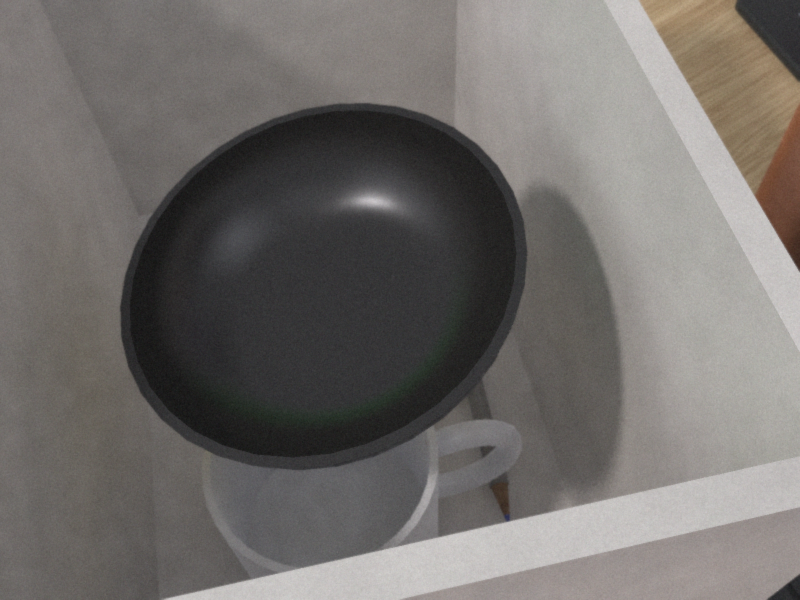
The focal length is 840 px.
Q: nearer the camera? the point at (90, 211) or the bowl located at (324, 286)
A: The bowl located at (324, 286), it seems.
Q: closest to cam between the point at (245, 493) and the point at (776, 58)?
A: Should be the point at (245, 493).
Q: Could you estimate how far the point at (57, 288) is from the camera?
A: About 302 millimeters.
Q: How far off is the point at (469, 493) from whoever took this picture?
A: 376 millimeters, roughly.
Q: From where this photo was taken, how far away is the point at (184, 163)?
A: About 448 millimeters.
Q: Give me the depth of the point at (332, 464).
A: About 209 millimeters from the camera.
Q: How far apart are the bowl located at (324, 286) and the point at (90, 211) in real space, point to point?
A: Roughly 156 millimeters.
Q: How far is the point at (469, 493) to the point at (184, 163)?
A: Roughly 228 millimeters in a straight line.
